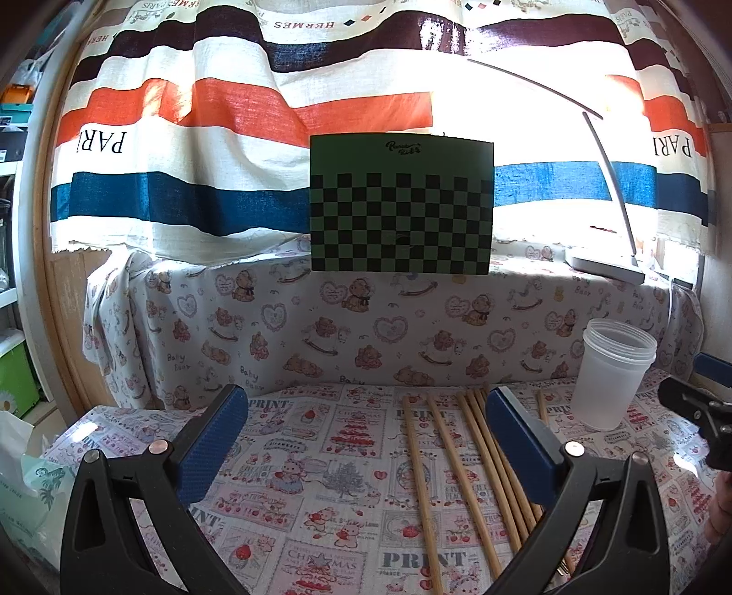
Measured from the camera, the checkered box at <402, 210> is 24 cm away.
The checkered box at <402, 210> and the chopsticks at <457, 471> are 23 cm apart.
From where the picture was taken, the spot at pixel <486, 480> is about 18 cm away.
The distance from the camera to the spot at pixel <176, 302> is 32 cm.
